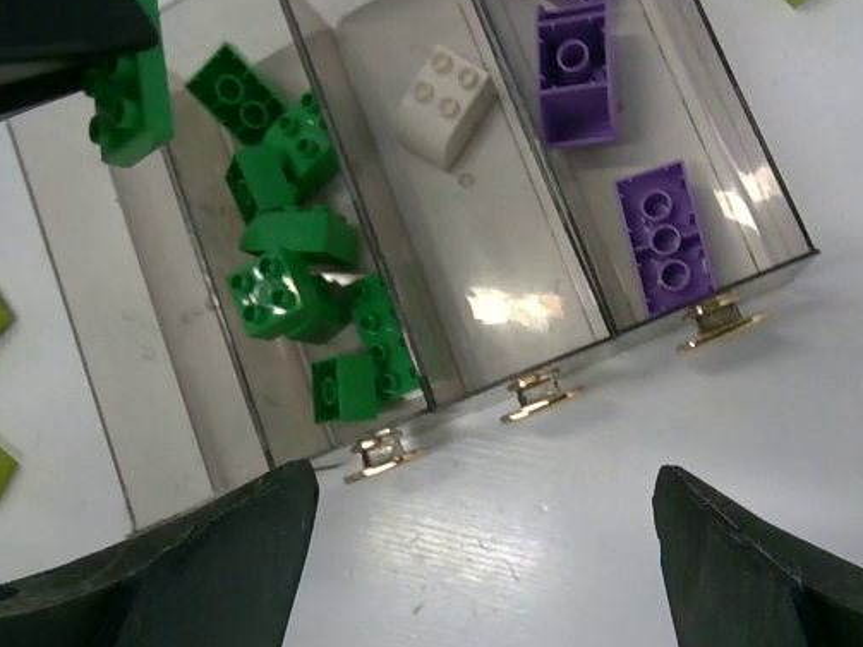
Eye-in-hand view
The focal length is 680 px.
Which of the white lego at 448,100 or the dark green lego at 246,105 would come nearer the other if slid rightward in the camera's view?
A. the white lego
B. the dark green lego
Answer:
B
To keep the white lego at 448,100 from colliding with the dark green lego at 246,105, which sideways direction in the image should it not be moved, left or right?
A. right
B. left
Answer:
B
